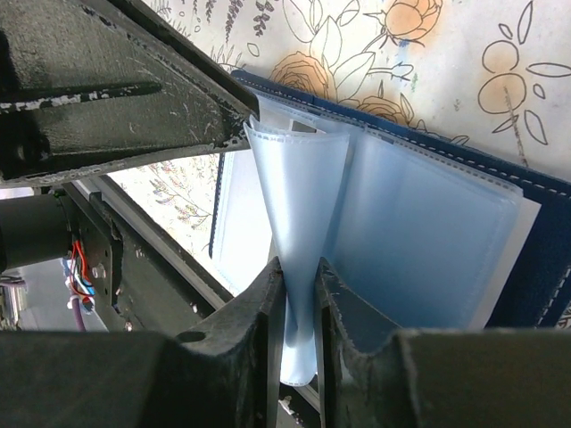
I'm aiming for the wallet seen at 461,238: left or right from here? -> Right
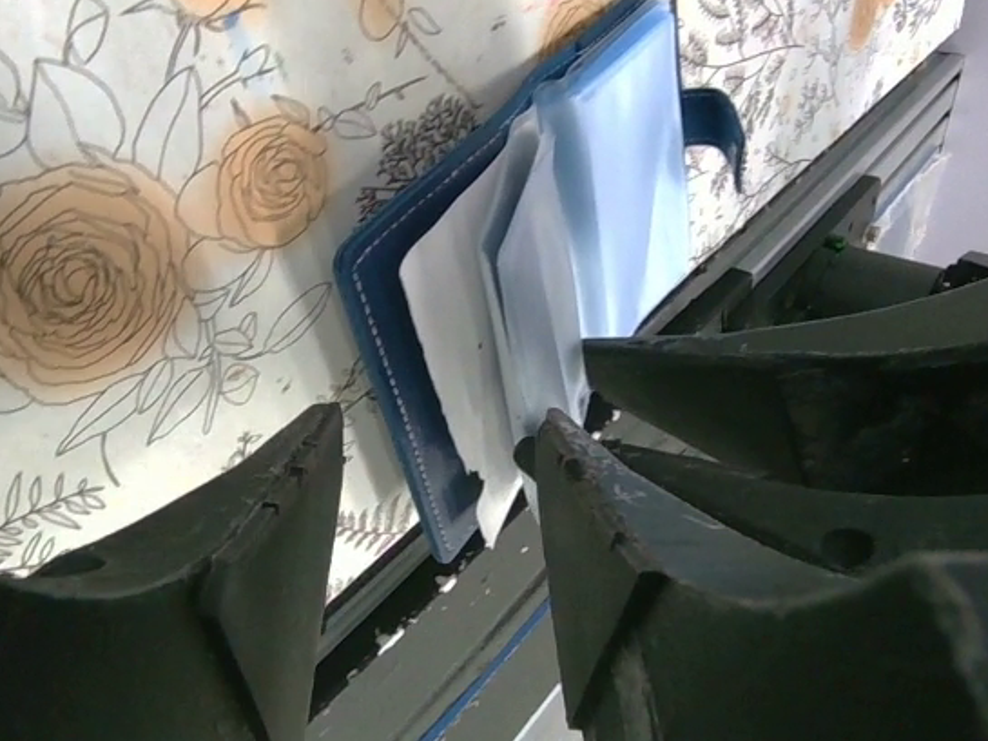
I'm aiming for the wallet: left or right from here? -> Right
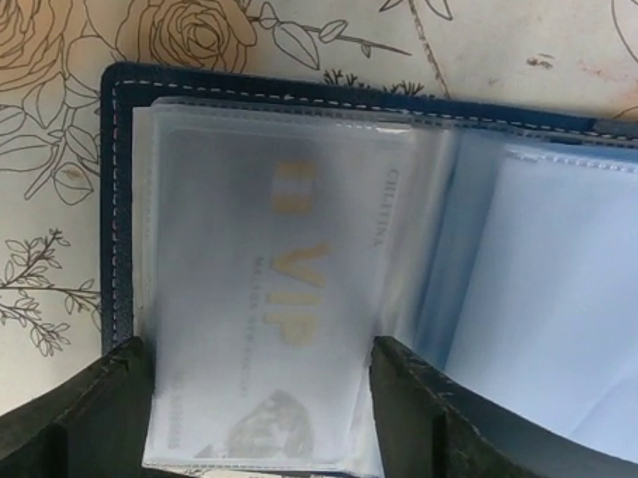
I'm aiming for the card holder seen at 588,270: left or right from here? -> Right
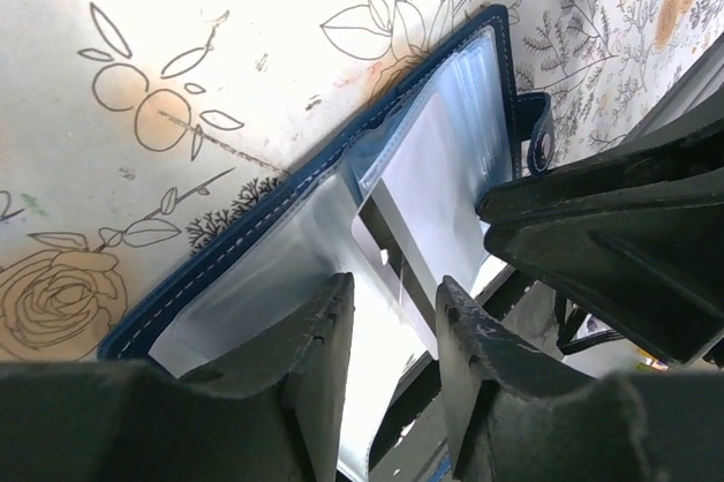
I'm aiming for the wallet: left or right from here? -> Right
